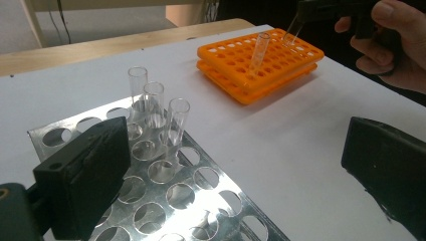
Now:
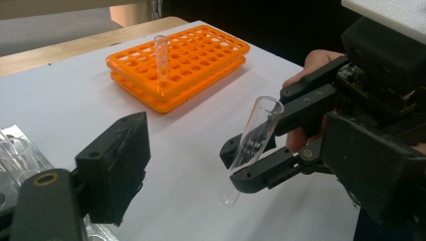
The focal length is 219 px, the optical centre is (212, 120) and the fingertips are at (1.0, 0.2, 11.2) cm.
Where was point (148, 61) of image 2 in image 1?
[234, 55]
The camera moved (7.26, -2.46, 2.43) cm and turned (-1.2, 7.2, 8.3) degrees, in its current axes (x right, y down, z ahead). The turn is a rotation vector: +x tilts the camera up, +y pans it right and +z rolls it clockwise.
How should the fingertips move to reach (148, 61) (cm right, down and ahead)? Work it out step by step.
In image 1: (234, 55)
Lens distortion: small
With the camera's turn undone = (234, 55) rotated by (1.2, -7.2, -8.3) degrees = (197, 50)
Shift in x = 197 - 148 = 49 px
Pixels from centre = 197 - 212 = -15 px
Depth = (focal length * move right - pixels from centre * move ahead) / shift = (219 * 7.26 - (-15) * 2.43) / 49 = (1589.94 - (-36.45)) / 49 = 1626.39 / 49 = 33.2 cm
Right of the camera ~ -9.9 cm
Down from the camera ~ -9.0 cm
From the fingertips = (right, down, depth) - fingertips = (-9.9, -9.0, 33.2) - (1.0, 0.2, 11.2) = (-10.9, -9.2, 22.0) cm
If I closed now, would that point be between the fingertips? no
